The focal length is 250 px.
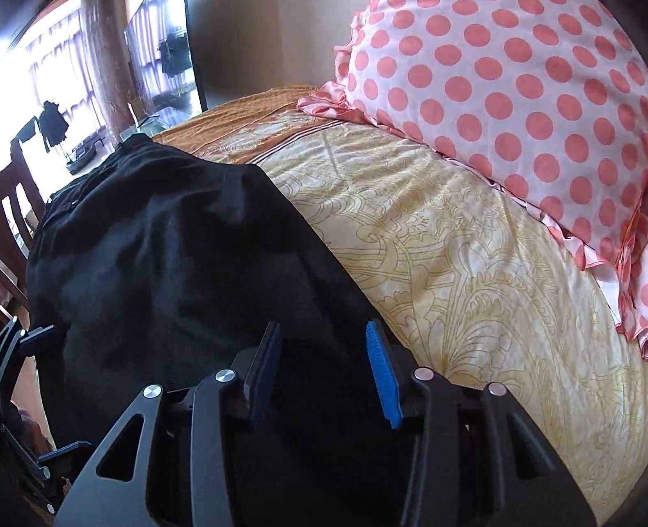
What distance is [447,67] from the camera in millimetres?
178

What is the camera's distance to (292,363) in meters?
0.117

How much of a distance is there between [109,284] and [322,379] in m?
0.163

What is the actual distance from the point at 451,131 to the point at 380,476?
0.293 meters

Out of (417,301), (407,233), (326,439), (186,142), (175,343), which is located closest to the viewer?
(326,439)

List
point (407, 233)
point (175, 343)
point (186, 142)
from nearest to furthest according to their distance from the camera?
point (175, 343), point (407, 233), point (186, 142)

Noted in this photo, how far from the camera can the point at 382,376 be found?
8.9 cm

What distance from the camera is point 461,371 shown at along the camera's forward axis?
11.9 centimetres

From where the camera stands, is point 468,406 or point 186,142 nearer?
point 468,406

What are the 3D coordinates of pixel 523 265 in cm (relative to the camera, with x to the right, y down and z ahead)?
(16.3, 0.1, 16.0)

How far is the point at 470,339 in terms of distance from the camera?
13.0 cm

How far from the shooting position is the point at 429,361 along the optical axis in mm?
124

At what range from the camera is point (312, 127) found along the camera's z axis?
28.8cm

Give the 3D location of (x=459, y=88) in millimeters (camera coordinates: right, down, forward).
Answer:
(137, -176, 183)

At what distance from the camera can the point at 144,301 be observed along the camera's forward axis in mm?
131

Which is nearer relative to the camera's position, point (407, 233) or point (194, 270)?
point (194, 270)

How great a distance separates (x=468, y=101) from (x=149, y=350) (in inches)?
13.13

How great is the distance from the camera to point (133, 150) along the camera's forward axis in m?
0.254

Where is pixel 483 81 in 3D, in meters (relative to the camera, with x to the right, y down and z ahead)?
(0.156, -0.178, 0.162)

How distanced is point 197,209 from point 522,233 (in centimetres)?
27.7

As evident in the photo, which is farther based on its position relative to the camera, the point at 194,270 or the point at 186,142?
the point at 186,142

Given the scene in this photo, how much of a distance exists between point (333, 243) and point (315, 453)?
129 mm

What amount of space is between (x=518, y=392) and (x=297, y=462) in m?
0.134
